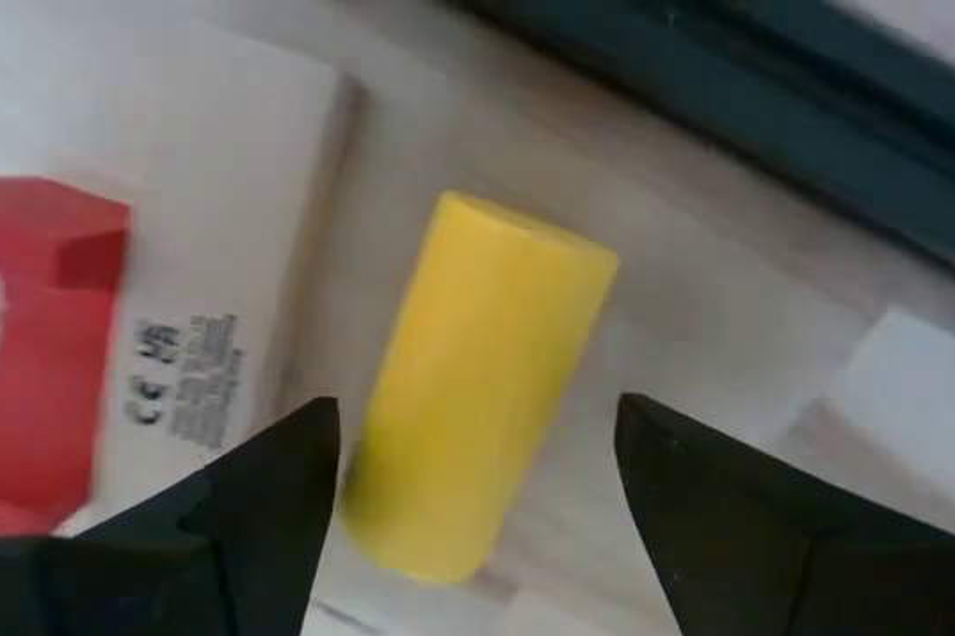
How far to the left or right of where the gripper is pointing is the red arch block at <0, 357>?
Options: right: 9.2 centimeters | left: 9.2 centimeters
left: 9.2 centimeters
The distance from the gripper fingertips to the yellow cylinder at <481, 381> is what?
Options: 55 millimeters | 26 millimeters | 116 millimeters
26 millimeters
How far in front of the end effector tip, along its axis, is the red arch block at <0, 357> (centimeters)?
0.6 centimeters
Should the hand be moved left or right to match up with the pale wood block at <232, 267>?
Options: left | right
left
